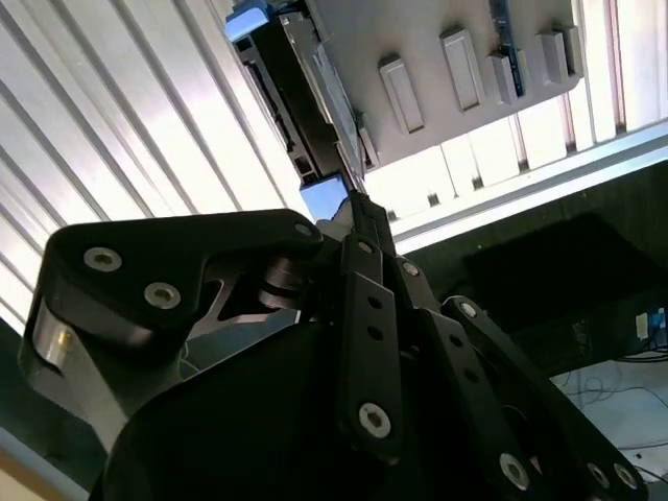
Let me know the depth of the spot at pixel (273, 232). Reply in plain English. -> The spot at pixel (273, 232) appears at a camera distance of 4.2 in.
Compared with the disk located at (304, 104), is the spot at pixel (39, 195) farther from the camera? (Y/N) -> Y
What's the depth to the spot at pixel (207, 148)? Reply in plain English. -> The image puts the spot at pixel (207, 148) at a depth of 13.4 in.
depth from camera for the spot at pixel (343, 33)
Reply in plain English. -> The z-distance from the camera to the spot at pixel (343, 33) is 11.4 in.
